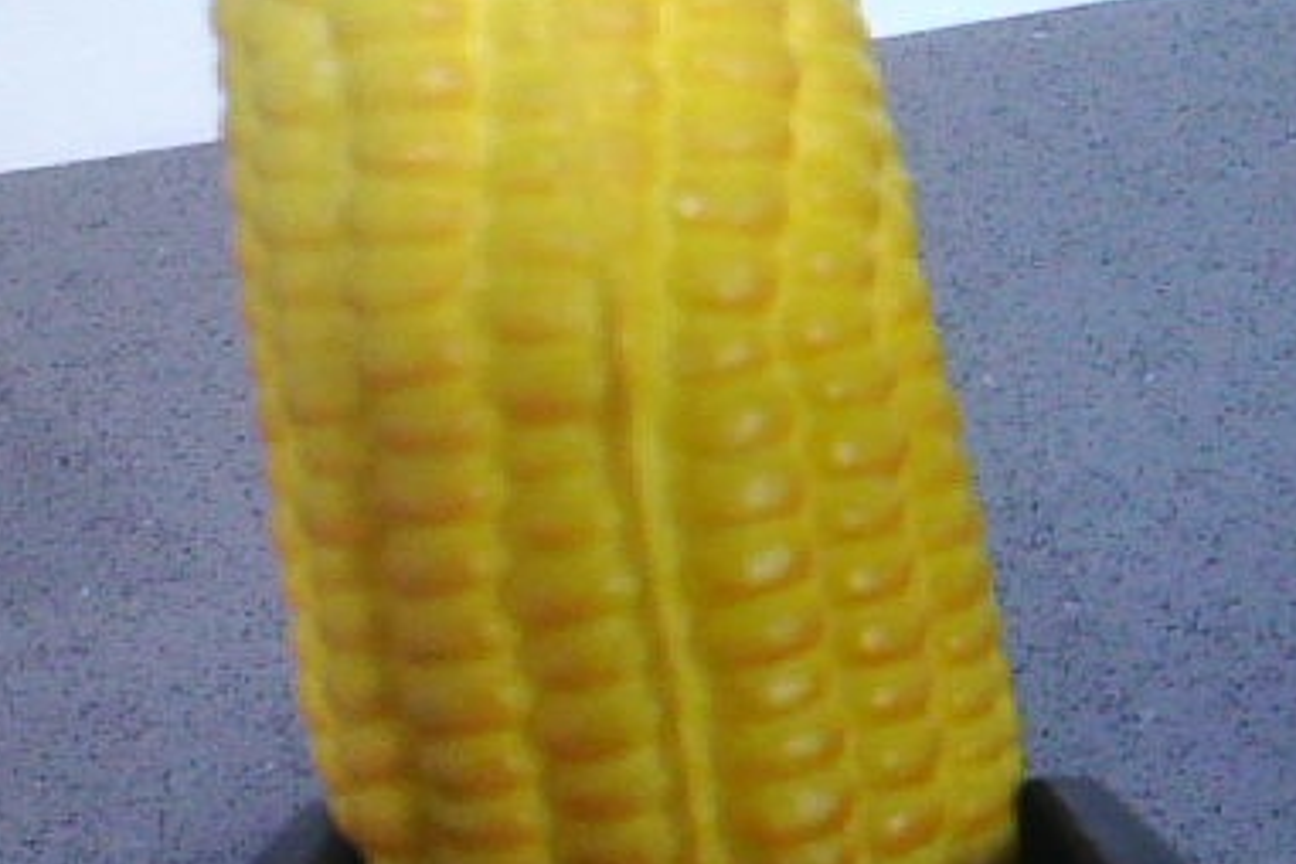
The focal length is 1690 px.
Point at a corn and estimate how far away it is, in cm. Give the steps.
Position in the image: (634, 532)
Opposite edges: (295, 605), (973, 497)
Span in pixels = √((973 - 295)² + (605 - 497)²) = 687 px
True span ≈ 4.0 cm
Distance from the camera = focal length × true span / span in pixels = 1690 × 4.0 / 687 = 9.8 cm
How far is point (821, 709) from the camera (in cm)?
9.3
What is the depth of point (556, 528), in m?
0.090
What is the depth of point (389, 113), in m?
0.089
